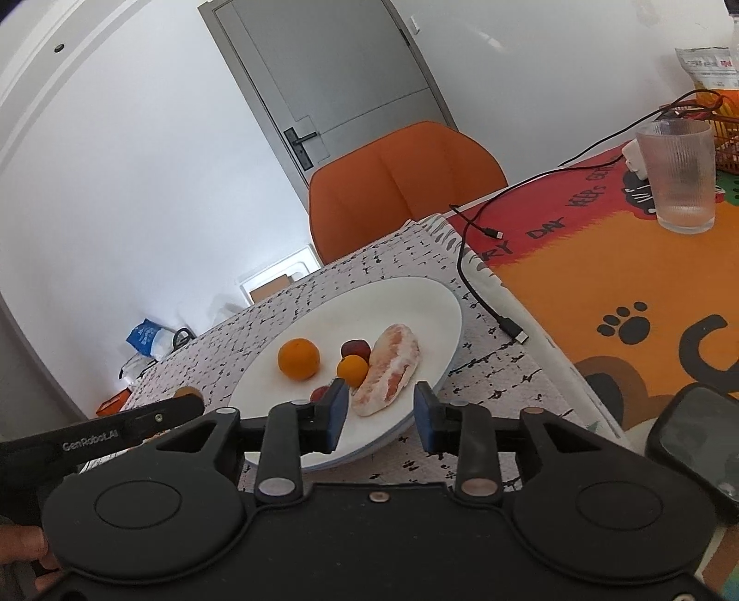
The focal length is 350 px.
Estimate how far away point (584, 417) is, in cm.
15.0
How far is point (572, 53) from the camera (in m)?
0.544
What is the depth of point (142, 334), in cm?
169.7
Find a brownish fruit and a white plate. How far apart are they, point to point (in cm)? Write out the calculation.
Brownish fruit: pixel (355, 347), depth ~ 27.8 cm
White plate: pixel (421, 303), depth ~ 28.2 cm
Offset across the image ~ 6.5 cm
Depth offset = 28.2 - 27.8 = 0.4 cm
Total distance = sqrt(offset across the image**2 + depth offset**2) = sqrt(6.5**2 + 0.4**2) = 6.5 cm
